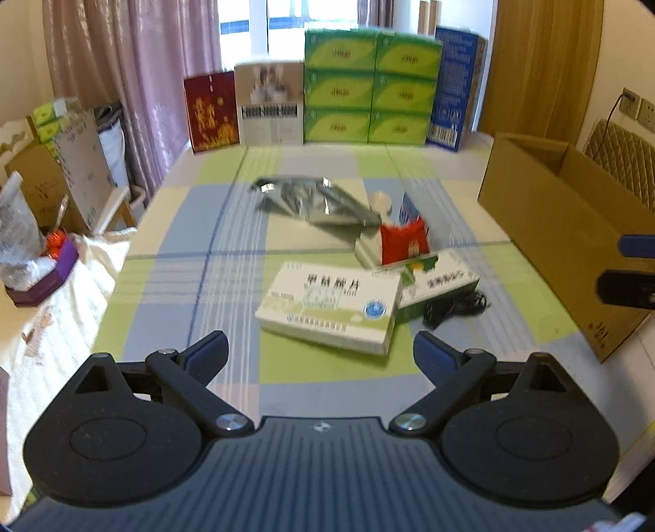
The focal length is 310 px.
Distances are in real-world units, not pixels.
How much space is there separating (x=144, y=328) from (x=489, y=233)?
1.554ft

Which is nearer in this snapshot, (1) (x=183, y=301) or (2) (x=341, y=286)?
(2) (x=341, y=286)

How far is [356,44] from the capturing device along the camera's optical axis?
45.6 centimetres

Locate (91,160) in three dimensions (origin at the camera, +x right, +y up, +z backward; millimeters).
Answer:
(-914, 397, -915)

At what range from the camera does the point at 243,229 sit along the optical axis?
0.403 metres

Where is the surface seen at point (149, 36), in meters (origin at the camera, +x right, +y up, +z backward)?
(-0.818, 1.065, -0.986)

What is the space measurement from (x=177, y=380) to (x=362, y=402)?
0.199 metres

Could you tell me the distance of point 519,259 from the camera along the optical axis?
37.2 cm

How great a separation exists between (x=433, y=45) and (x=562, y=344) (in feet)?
1.804

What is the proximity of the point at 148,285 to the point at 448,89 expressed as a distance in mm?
648

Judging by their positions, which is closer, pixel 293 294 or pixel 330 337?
pixel 330 337

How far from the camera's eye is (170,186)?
48.3 centimetres

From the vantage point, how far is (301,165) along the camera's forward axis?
21.14 inches

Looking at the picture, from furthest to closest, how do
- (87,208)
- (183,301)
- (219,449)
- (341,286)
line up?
(87,208) > (183,301) > (341,286) > (219,449)

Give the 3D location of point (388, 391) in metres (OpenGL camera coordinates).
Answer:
(0.058, -0.114, -0.245)

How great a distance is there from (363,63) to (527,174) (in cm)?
35.3

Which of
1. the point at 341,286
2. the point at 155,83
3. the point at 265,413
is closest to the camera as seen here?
the point at 265,413

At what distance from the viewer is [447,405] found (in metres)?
0.065

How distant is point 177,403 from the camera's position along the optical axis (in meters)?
0.070

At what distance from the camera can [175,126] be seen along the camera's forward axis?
1348 millimetres

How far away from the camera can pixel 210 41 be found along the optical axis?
110.3 cm

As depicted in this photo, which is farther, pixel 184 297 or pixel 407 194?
pixel 407 194

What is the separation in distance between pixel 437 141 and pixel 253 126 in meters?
0.404
